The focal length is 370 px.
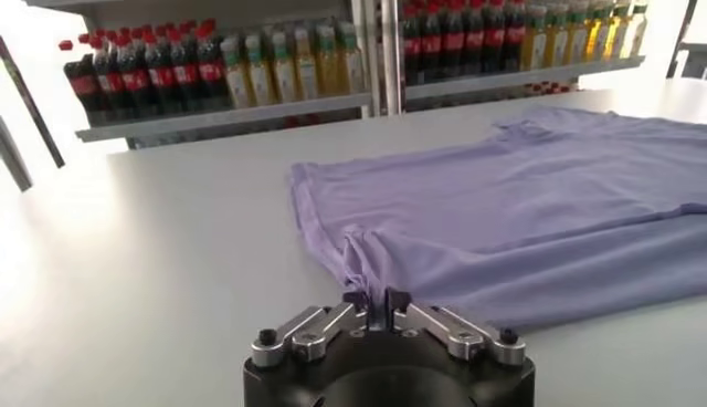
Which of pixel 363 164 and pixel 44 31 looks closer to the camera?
pixel 363 164

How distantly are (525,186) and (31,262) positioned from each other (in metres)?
0.513

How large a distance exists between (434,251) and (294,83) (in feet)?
3.149

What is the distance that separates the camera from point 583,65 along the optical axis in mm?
1213

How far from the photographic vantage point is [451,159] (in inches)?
18.57

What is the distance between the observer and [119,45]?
1.019m

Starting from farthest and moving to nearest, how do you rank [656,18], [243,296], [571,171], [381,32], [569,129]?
1. [656,18]
2. [381,32]
3. [569,129]
4. [571,171]
5. [243,296]

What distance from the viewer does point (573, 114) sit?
23.15 inches

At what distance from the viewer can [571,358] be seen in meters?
0.215

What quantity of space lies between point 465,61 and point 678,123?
772 millimetres

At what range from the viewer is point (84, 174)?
550 mm

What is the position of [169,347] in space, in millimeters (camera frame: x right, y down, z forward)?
(-128, 96, 251)

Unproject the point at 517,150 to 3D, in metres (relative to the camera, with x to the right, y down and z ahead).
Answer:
(0.217, -0.077, 0.481)

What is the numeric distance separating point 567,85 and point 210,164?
4.697ft

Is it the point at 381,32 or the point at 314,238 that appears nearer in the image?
the point at 314,238

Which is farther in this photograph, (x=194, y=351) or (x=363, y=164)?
(x=363, y=164)

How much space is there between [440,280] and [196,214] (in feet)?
0.950

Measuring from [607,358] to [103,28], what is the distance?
163.6 cm

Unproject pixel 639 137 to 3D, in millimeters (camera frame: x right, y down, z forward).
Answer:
(381, -95, 482)

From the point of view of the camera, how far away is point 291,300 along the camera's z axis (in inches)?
11.07

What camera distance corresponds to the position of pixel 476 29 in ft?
3.711

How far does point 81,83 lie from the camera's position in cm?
101.8

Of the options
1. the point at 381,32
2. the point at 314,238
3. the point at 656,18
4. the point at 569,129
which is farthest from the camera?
the point at 656,18
